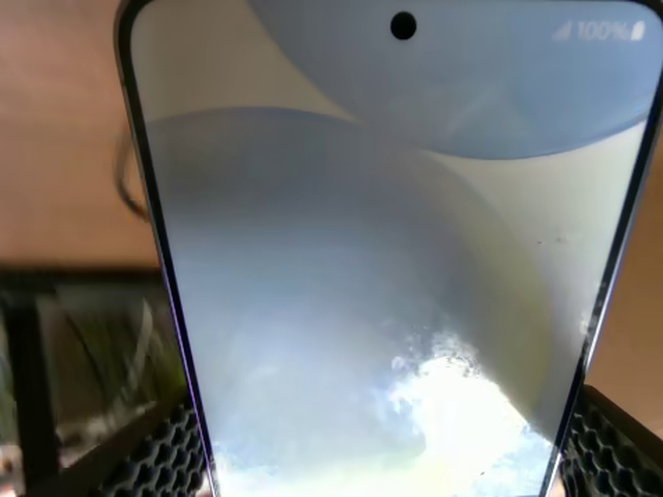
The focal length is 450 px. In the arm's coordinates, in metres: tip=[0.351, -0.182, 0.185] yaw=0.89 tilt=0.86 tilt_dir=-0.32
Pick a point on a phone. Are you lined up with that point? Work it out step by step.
Phone: at (393, 145)
Where the gripper would land if it went straight down: (364, 411)
Error right in the picture ≈ 0.017 m
Error up in the picture ≈ 0.046 m
Picture right, in the arm's axes = (cos(yaw), sin(yaw)) = (cos(0.89), sin(0.89)) = (0.629, 0.777)
Picture up, in the arm's axes = (-sin(yaw), cos(yaw)) = (-0.777, 0.629)
Move = error right × picture right + error up × picture up = 0.017 × (0.629, 0.777) + 0.046 × (-0.777, 0.629) = (-0.025, 0.042) m
New position = tip + move = (0.351, -0.182) + (-0.025, 0.042) = (0.326, -0.140) m
Distance to move = √((-0.025)² + 0.042²) = 0.049 m
Lined up (within 0.02 m)? 0.049 ≥ 0.02, so no
